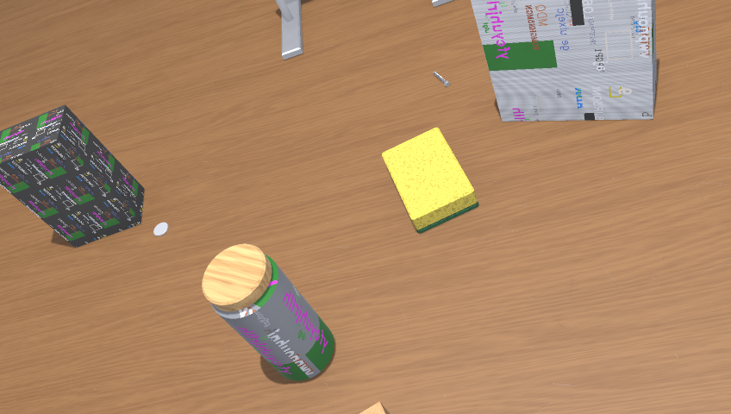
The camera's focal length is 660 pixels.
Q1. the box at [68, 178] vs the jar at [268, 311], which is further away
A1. The box.

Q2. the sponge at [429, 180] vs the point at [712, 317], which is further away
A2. The sponge at [429, 180].

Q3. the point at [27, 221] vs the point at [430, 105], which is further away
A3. The point at [27, 221].

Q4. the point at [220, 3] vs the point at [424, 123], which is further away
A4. The point at [220, 3].

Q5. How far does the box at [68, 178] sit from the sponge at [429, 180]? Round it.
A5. 43 cm.

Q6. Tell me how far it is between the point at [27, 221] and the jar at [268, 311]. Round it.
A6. 57 cm.

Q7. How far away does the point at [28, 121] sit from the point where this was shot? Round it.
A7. 78 cm.

